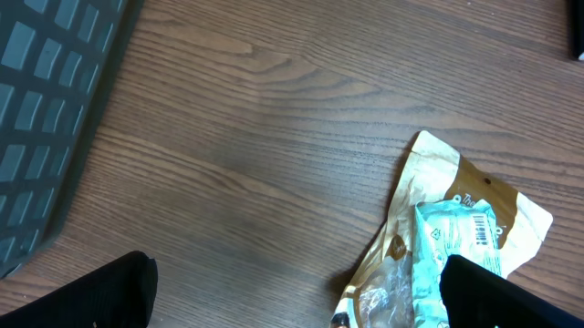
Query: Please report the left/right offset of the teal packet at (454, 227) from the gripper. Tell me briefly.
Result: Estimate: 0.131 metres right.
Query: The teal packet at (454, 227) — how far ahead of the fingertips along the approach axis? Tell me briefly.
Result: The teal packet at (454, 227) is 0.121 metres ahead.
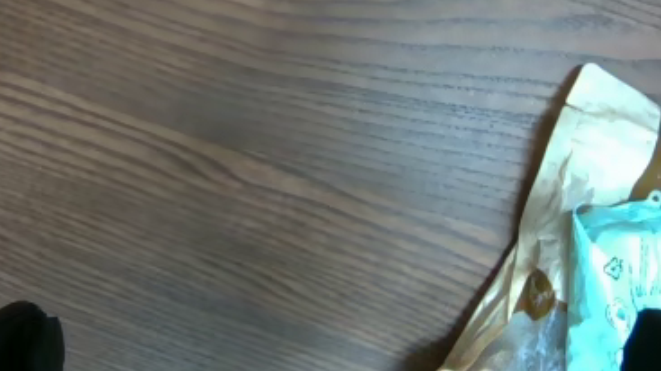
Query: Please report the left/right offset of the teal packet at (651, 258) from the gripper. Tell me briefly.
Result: Estimate: 0.131 metres right.
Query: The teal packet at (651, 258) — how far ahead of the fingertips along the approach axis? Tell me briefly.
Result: The teal packet at (651, 258) is 0.120 metres ahead.
